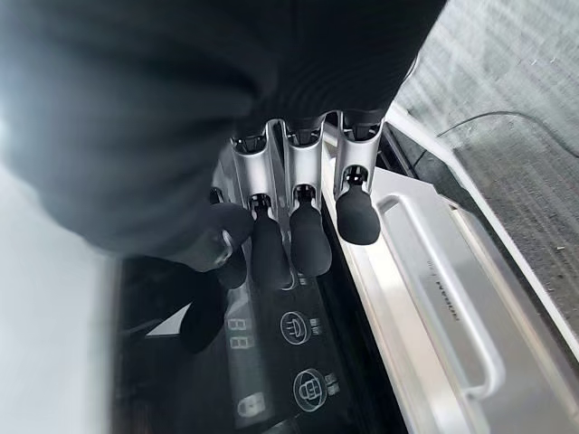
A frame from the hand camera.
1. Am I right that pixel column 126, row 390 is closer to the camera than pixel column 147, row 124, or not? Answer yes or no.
no
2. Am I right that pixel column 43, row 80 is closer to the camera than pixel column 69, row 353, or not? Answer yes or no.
yes
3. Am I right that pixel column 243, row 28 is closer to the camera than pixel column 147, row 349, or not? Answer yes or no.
yes
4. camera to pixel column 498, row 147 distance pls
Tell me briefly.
Somewhere near 68.8 cm.
